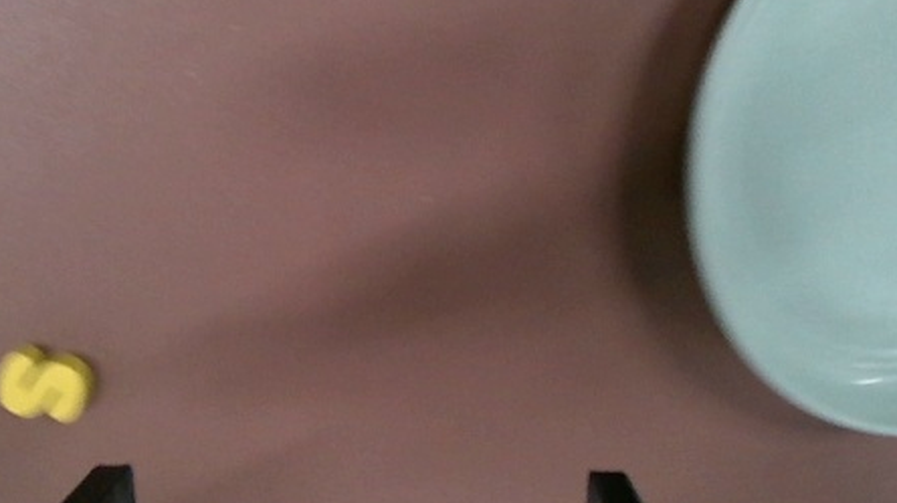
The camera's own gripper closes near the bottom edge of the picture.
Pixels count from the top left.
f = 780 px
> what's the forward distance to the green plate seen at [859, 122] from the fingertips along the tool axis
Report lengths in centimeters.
roughly 10.3 centimeters
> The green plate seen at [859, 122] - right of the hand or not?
yes
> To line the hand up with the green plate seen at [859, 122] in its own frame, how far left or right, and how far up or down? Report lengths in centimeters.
15.9 centimeters to the right; 7.6 centimeters up
